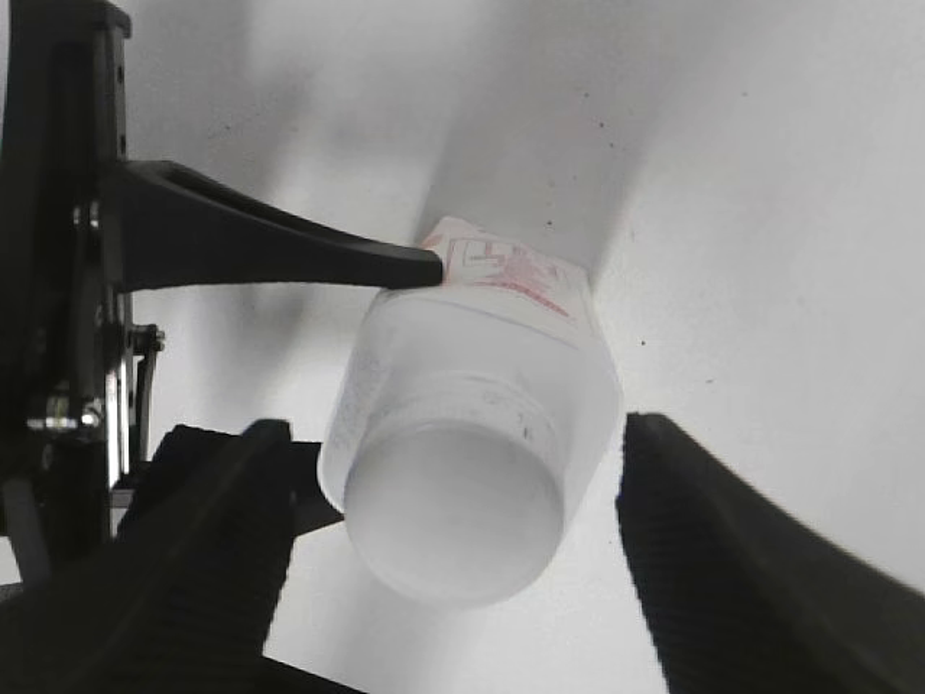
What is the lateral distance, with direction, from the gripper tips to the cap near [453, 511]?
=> 0.1 centimetres to the left
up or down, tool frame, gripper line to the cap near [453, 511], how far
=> 0.4 centimetres down
